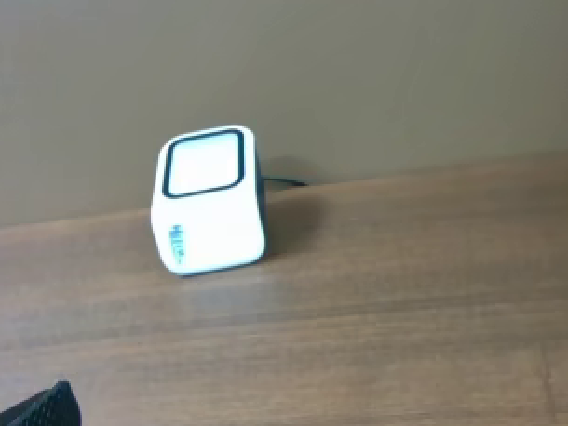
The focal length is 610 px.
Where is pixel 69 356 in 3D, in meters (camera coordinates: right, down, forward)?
(-0.153, 0.105, 0.470)

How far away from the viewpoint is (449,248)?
477mm

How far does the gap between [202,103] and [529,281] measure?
370 mm

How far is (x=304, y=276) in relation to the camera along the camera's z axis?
492mm

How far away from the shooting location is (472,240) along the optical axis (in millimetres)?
478

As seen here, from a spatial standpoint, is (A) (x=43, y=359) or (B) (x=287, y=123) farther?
(B) (x=287, y=123)

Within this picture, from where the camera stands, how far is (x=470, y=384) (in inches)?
13.49

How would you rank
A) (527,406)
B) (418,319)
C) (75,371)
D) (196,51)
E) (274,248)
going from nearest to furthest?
(527,406) → (418,319) → (75,371) → (274,248) → (196,51)

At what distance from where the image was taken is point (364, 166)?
0.632m

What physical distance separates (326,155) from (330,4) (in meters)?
0.153

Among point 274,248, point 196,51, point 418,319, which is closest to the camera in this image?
point 418,319

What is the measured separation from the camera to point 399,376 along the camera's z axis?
0.363 meters

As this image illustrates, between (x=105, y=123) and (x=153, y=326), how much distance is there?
267 mm

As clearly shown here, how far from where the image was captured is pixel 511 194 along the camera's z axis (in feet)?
1.737

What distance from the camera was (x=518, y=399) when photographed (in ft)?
1.056

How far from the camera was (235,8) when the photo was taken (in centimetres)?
57.5

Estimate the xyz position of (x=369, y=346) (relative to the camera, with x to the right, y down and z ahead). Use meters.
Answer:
(0.057, 0.088, 0.395)

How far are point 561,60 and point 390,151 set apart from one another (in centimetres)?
19.0

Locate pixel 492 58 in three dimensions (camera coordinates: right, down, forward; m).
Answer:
(0.200, -0.148, 0.554)

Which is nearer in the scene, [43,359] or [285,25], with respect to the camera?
[43,359]

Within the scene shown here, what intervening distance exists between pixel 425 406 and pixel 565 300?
128 mm

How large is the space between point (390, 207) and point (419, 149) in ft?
0.291
